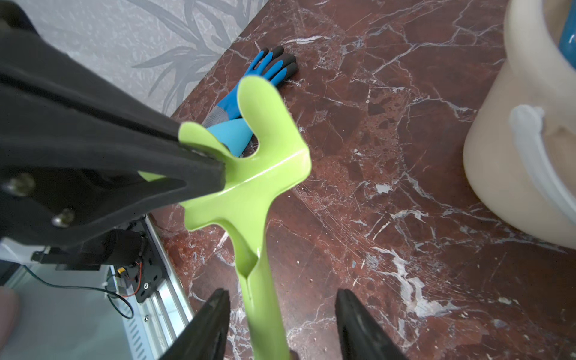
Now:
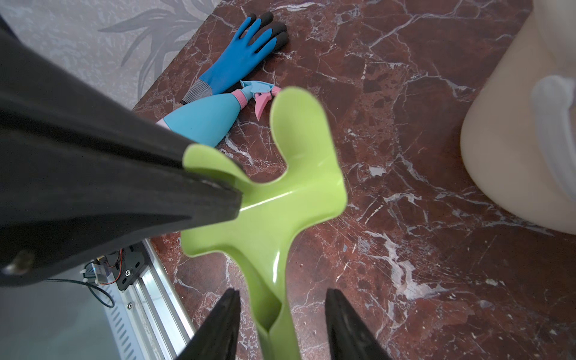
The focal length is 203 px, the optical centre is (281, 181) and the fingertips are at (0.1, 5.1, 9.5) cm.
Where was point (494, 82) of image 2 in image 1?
[487, 105]
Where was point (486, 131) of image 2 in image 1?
[484, 150]
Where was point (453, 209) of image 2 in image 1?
[460, 226]
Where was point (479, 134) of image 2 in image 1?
[479, 152]
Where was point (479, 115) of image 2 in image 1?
[478, 134]
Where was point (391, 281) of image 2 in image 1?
[401, 298]
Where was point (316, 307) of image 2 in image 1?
[326, 323]
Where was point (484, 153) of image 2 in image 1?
[484, 171]
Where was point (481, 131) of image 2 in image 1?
[481, 150]
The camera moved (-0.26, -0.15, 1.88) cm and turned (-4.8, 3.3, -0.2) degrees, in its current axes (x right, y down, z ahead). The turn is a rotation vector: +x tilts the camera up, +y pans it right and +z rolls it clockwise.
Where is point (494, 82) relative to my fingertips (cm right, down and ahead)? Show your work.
Same point in image 1: (487, 105)
Lens distortion: small
Corrected for the turn = (487, 105) rotated by (4.8, -3.3, 0.2) degrees = (471, 90)
Shift in x = 471 - 494 = -23 px
Pixels from centre = 471 - 281 = 190 px
Depth = (focal length * move right - pixels from centre * move ahead) / shift = (203 * (-0.26) - 190 * 1.88) / (-23) = (-52.78 - 357.2) / (-23) = -409.98 / (-23) = 17.8 cm
Right of the camera ≈ 18.8 cm
Down from the camera ≈ -8.1 cm
From the fingertips = (right, down, depth) - fingertips = (18.8, -8.1, 17.8) - (0.1, 5.1, 9.5) = (18.7, -13.2, 8.3) cm
Would closing now pinch that exact spot? no
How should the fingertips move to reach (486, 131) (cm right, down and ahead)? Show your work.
Same point in image 1: (484, 150)
Lens distortion: small
Corrected for the turn = (484, 150) rotated by (4.8, -3.3, 0.2) degrees = (465, 135)
Shift in x = 465 - 486 = -21 px
Pixels from centre = 465 - 281 = 184 px
Depth = (focal length * move right - pixels from centre * move ahead) / shift = (203 * (-0.26) - 184 * 1.88) / (-21) = (-52.78 - 345.92) / (-21) = -398.7 / (-21) = 19.0 cm
Right of the camera ≈ 19.3 cm
Down from the camera ≈ -4.4 cm
From the fingertips = (right, down, depth) - fingertips = (19.3, -4.4, 19.0) - (0.1, 5.1, 9.5) = (19.2, -9.5, 9.5) cm
Would closing now pinch that exact spot? no
